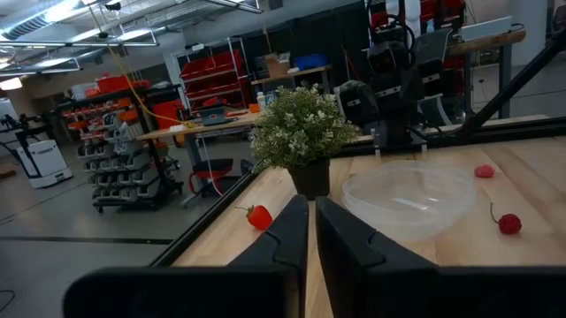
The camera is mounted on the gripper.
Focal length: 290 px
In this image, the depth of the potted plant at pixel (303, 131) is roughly 501mm.
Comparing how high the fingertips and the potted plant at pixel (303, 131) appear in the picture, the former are lower.
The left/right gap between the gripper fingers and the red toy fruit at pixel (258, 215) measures 57mm to the left.
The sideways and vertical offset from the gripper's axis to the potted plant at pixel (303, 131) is 21mm to the right and 66mm down.
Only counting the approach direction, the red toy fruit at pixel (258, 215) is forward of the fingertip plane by 341mm.
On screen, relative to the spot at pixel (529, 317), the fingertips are higher.
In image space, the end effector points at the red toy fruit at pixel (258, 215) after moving down.
